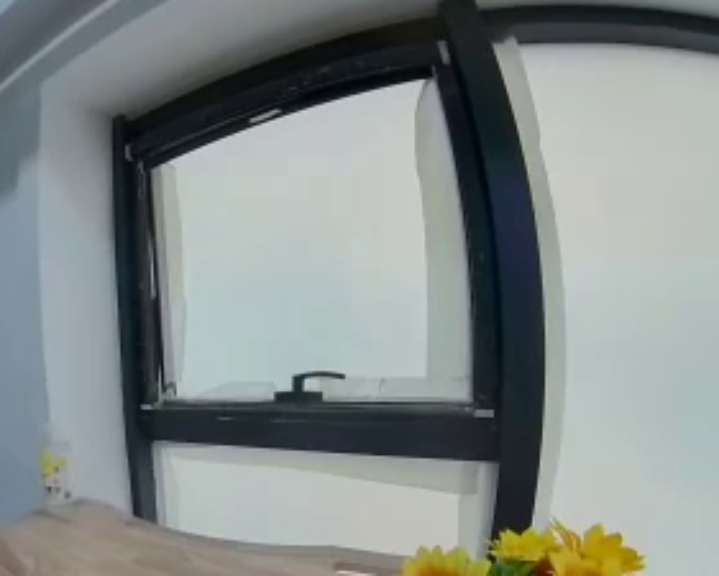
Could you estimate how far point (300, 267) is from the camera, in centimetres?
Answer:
Roughly 92 centimetres
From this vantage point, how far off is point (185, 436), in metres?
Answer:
Roughly 0.85 metres
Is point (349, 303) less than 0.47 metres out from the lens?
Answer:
No
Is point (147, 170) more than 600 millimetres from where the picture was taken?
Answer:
Yes
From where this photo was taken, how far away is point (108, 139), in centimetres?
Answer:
Roughly 96 centimetres
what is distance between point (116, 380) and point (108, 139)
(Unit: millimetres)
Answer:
Roughly 692 millimetres
